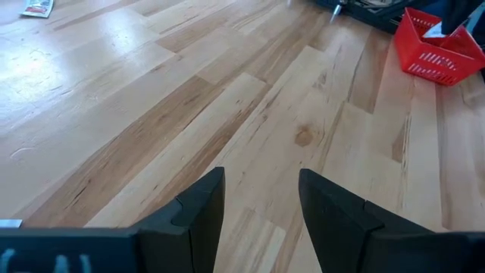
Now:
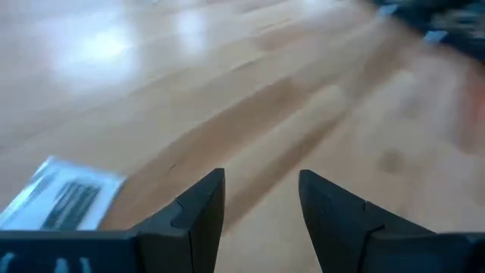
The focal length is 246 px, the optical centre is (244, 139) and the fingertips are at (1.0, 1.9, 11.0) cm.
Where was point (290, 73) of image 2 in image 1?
[202, 69]
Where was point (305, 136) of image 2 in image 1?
[225, 124]
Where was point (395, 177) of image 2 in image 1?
[306, 149]
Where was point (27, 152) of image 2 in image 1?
out of view
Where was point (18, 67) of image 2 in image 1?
out of view
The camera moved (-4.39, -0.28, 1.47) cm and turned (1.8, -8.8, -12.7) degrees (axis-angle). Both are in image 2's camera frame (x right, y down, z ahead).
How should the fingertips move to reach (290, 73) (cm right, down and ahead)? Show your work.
Same point in image 1: (202, 69)
Lens distortion: small
Corrected for the turn = (202, 69) rotated by (-1.8, 8.8, 12.7) degrees = (255, 75)
Shift in x = 255 − 290 = -35 px
Pixels from centre = 255 − 244 = 11 px
Depth = (focal length × move right − pixels from centre × move ahead) ÷ shift = (246 × (-4.39) − 11 × 1.47) ÷ (-35) = (-1079.94 − 16.17) ÷ (-35) = -1096.11 ÷ (-35) = 31.3 cm
Right of the camera = (x − centre x) × depth ÷ focal length = (290 − 244) × 31.3 ÷ 246 = 5.9 cm
Down from the camera = (y − centre y) × depth ÷ focal length = (73 − 139) × 31.3 ÷ 246 = -8.4 cm
Offset = (right, down, depth) − fingertips = (5.9, -8.4, 31.3) − (1.0, 1.9, 11.0) = (4.9, -10.3, 20.3) cm
Would the fingertips close on that exact spot? no
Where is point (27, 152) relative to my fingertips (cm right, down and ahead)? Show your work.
Same point in image 1: out of view, so can't triangulate
Estimated depth ≈ 18.3 cm
Right of the camera ≈ -16.3 cm
Down from the camera ≈ 1.0 cm
Offset = (right, down, depth) − fingertips = (-16.3, 1.0, 18.3) − (1.0, 1.9, 11.0) = (-17.3, -0.9, 7.3) cm
Would the fingertips close on that exact spot? no
